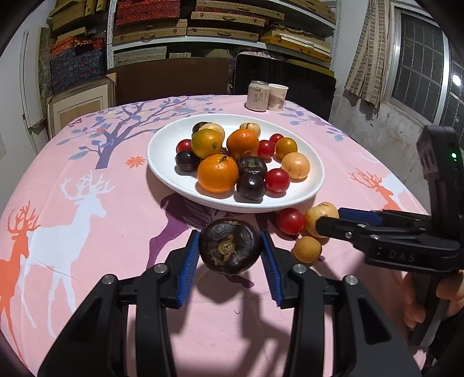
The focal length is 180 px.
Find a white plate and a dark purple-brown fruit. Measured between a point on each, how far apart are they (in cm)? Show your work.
White plate: pixel (161, 146), depth ≈ 24.6 cm
Dark purple-brown fruit: pixel (229, 242), depth ≈ 10.5 cm
Difference in the image plane ≈ 14.0 cm
Depth difference = 24.6 − 10.5 = 14.1 cm
Distance = √(difference in the image plane² + depth difference²) = √(14.0² + 14.1²) = 19.9 cm
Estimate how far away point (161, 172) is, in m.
0.197
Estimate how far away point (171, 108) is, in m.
0.446
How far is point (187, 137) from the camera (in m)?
0.297
